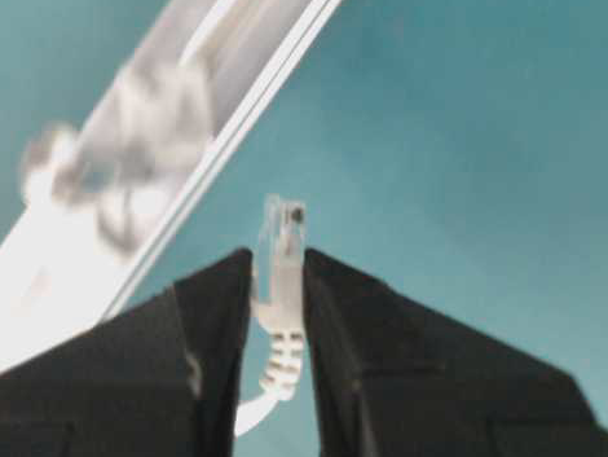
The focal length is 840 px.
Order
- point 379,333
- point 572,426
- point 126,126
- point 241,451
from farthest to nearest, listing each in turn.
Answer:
point 241,451, point 126,126, point 379,333, point 572,426

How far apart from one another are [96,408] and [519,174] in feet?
0.56

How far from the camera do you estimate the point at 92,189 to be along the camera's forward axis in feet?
0.65

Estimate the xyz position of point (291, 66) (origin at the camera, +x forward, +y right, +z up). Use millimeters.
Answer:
(222, -3, 42)

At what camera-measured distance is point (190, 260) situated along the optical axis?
0.23m

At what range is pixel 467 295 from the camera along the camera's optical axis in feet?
0.76

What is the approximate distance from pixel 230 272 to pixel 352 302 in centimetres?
2.5

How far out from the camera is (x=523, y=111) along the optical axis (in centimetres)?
22.7

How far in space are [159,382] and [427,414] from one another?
2.6 centimetres

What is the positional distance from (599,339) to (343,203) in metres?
0.08

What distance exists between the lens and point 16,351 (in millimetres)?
212

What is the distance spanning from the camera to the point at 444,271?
230 mm

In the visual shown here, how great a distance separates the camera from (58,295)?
0.21 meters

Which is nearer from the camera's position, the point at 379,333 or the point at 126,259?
the point at 379,333

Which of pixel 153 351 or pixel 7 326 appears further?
pixel 7 326

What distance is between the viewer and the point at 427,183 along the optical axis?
0.23 meters

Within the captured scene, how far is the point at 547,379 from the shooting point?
0.09m

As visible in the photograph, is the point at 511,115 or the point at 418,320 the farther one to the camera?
the point at 511,115

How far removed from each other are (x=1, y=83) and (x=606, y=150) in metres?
0.17

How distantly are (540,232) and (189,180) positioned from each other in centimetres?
9.6

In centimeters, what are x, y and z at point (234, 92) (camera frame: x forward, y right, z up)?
(19.8, -1.6, 3.2)

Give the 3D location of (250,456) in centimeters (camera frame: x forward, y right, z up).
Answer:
(23.5, -1.5, -6.4)

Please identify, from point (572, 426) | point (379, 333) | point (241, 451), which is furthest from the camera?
point (241, 451)
